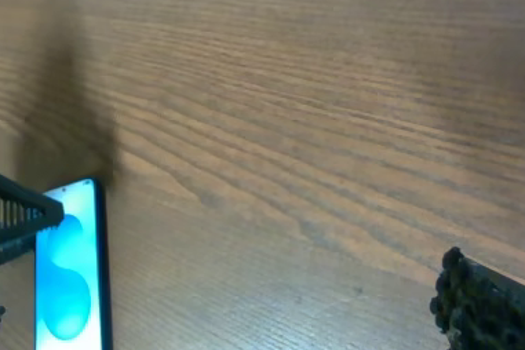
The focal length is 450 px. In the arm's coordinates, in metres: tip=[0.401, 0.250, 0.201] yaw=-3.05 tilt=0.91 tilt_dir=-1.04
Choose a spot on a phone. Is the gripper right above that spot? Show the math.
Phone: at (73, 321)
Spot straight below the gripper: (364, 314)
Offset right in the image ≈ -0.221 m
Offset up in the image ≈ -0.006 m
Image right, in the arm's axes = (cos(yaw), sin(yaw)) = (cos(-3.05), sin(-3.05)) = (-0.996, -0.091)
Image up, in the arm's axes = (-sin(yaw), cos(yaw)) = (0.091, -0.996)
Move = offset right * image right + offset up * image up = -0.221 * (-0.996, -0.091) + (-0.006) * (0.091, -0.996) = (0.220, 0.026) m
Target = tip + move = (0.401, 0.250) + (0.220, 0.026) = (0.621, 0.276) m
Length of the move = sqrt(0.220^2 + 0.026^2) = 0.222 m
Lined up (within 0.02 m)? 0.222 >= 0.02, so no
